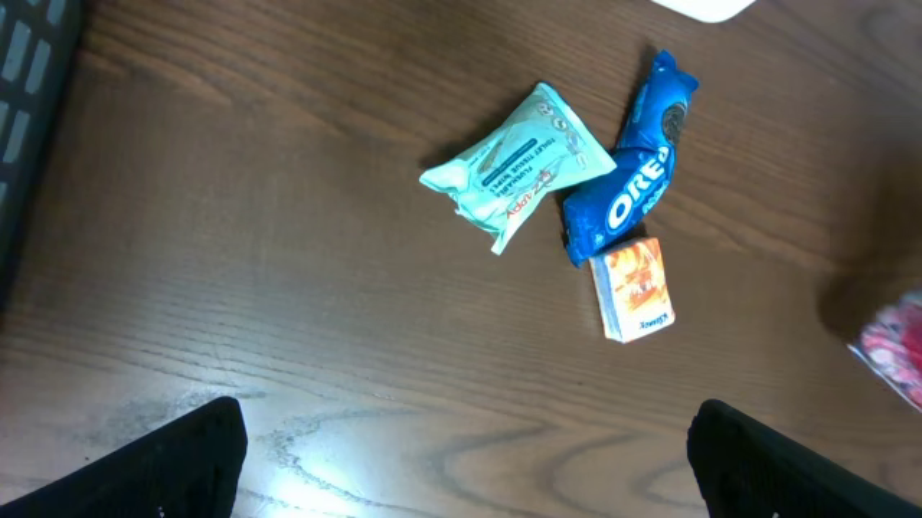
Estimate the distance from the fingertips to the packet near (542, 153).
1) 16 centimetres 2) 25 centimetres

2

Camera view: the orange box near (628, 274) left or right of the gripper?
1) right 2) left

1

Quick one: depth of the orange box?
1) 79 centimetres 2) 174 centimetres 3) 36 centimetres

3

